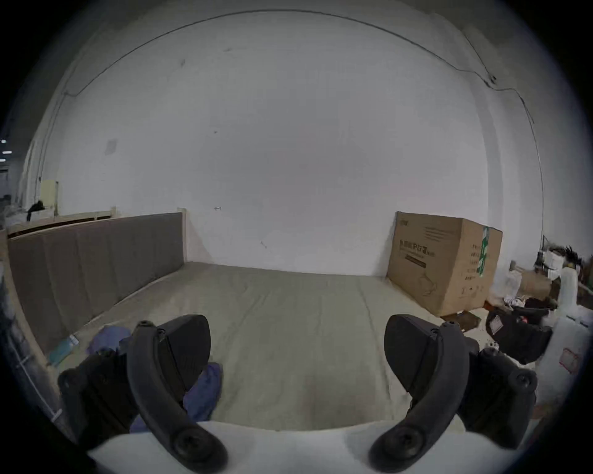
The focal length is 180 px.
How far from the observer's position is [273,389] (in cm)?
31.6

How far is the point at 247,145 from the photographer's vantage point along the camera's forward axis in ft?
3.38

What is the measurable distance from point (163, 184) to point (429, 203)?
2079mm

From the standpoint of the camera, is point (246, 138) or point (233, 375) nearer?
point (233, 375)

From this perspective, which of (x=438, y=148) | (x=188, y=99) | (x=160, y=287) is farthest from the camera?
(x=438, y=148)

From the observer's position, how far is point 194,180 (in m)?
1.05

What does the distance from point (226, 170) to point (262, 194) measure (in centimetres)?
30.2

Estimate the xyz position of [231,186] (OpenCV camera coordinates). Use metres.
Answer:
(-0.431, -0.340, 1.073)

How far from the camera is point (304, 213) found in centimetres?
112.4

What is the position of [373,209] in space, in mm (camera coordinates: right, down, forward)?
(531, -198, 1137)

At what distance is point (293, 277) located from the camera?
1.07 metres

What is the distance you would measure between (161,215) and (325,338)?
1026 mm

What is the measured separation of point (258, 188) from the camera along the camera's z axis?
3.557 ft

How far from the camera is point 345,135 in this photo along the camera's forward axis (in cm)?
103.4

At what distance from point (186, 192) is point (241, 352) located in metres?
1.11

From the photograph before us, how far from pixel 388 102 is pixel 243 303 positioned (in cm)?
164.7

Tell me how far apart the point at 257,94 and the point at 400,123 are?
3.566 feet

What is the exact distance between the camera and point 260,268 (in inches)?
46.01

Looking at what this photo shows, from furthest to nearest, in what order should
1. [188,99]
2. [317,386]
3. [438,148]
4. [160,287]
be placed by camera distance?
[438,148]
[188,99]
[160,287]
[317,386]

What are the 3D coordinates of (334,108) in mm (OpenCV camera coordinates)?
(263, -899, 990)

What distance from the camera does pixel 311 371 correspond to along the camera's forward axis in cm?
38.8

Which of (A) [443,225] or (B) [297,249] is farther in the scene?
(B) [297,249]
